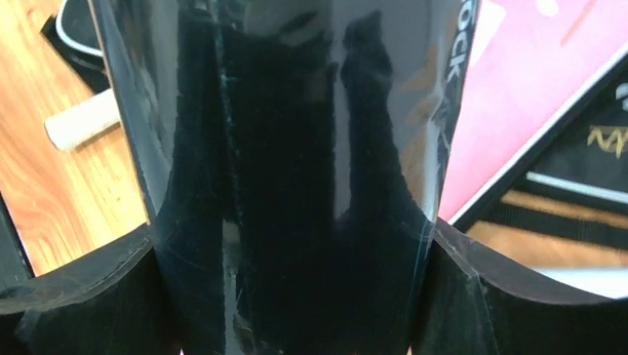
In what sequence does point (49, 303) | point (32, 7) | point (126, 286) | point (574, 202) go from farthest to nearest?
point (32, 7), point (574, 202), point (126, 286), point (49, 303)

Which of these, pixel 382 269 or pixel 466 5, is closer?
pixel 466 5

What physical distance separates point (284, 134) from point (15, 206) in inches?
14.44

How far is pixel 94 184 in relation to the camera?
0.35 meters

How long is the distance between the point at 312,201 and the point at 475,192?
0.25 metres

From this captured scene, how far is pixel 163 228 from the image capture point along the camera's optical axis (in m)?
0.09

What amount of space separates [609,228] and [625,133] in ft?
0.23

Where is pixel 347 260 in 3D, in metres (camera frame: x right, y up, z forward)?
(0.006, -0.015, 0.080)

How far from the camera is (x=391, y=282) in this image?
0.09 m

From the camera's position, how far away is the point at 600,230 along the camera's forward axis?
0.31 metres

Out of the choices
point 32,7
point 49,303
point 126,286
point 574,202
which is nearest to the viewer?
point 49,303

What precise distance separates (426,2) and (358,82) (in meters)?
0.01

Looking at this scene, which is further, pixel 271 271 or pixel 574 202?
pixel 574 202

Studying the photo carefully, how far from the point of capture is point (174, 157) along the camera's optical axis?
2.81 inches

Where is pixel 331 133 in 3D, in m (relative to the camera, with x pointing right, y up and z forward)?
(0.003, 0.007, 0.066)

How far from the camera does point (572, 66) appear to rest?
1.060 feet

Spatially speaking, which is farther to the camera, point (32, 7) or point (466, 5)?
point (32, 7)

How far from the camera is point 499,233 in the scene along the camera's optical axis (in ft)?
1.03

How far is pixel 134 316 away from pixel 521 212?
29.2cm

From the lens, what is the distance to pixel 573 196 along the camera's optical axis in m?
0.31

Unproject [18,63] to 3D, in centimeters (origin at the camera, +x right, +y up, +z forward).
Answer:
(-27.2, 10.5, 38.7)

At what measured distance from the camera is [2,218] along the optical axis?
34.0 centimetres

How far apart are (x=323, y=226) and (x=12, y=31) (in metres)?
0.46
